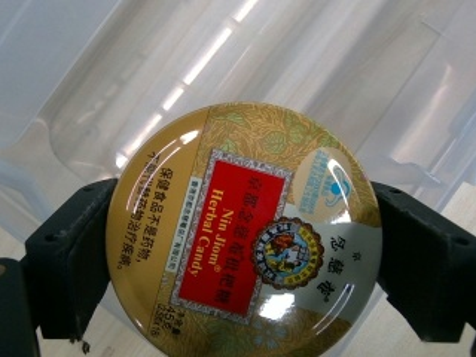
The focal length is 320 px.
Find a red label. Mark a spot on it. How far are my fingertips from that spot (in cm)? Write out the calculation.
Where the fingertips would meet: at (235, 200), depth ~ 11.4 cm
Red label: at (244, 192), depth ~ 7.7 cm
Forward = object depth - fingertip depth = 7.7 - 11.4 = -3.7 cm
Right of the fingertips ~ -0.1 cm
Down from the fingertips ~ -0.4 cm
Straight-line distance = sqrt(forward**2 + right**2 + down**2) = sqrt((-3.7)**2 + (-0.1)**2 + (-0.4)**2) = 3.7 cm
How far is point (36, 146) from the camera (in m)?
0.214
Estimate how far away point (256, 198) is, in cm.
7.7
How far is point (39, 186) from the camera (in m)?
0.212
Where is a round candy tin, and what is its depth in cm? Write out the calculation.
Location: (244, 226)
Edges: (107, 229), (380, 229)
Size in the image = 380 - 107 = 273 px
Physical size ~ 6.7 cm
Distance from the camera = focal length * physical size / size in the image = 320 * 6.7 / 273 = 7.9 cm
